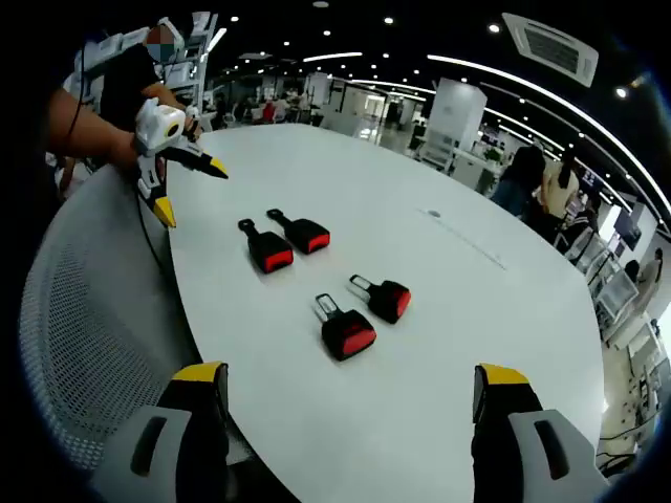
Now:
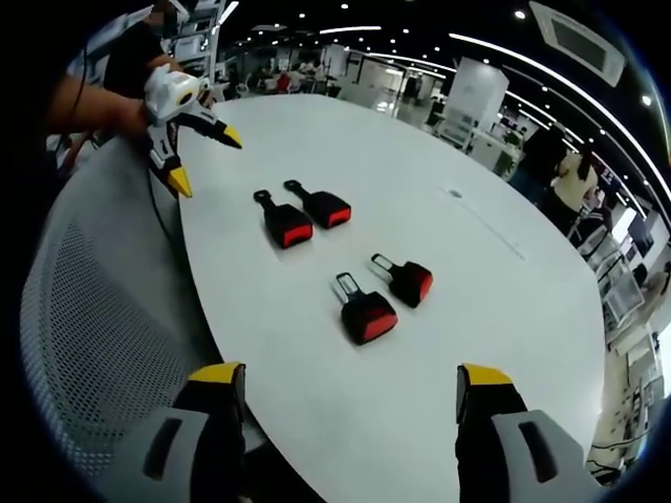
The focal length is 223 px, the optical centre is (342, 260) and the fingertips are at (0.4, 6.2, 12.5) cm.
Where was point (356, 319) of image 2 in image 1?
[335, 337]
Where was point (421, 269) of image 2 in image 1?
[399, 287]
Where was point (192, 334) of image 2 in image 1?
[182, 359]
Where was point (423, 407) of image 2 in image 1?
[406, 416]
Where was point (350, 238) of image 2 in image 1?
[330, 261]
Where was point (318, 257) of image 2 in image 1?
[299, 280]
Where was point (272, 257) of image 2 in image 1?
[255, 281]
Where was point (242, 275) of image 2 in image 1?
[228, 298]
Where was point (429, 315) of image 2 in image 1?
[409, 330]
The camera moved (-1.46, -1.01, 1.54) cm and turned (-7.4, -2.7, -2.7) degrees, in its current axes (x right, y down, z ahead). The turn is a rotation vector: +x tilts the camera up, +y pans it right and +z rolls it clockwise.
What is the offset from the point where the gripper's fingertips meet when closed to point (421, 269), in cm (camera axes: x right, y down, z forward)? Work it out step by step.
Match in image 1: (399, 287)
Lens distortion: too large to triangulate
Depth by eye ≈ 28.7 cm
Right of the camera ≈ 10.7 cm
Down from the camera ≈ 1.2 cm
Offset = (right, down, depth) - fingertips = (10.7, 1.2, 28.7) - (0.4, 6.2, 12.5) = (10.3, -5.0, 16.2) cm
Between the fingers? no
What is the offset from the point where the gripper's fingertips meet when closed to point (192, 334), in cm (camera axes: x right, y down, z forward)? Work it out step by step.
Match in image 1: (182, 359)
Lens distortion: too large to triangulate
Depth by eye ≈ 20.8 cm
Right of the camera ≈ -17.6 cm
Down from the camera ≈ 8.7 cm
Offset = (right, down, depth) - fingertips = (-17.6, 8.7, 20.8) - (0.4, 6.2, 12.5) = (-18.0, 2.5, 8.3) cm
Between the fingers? no
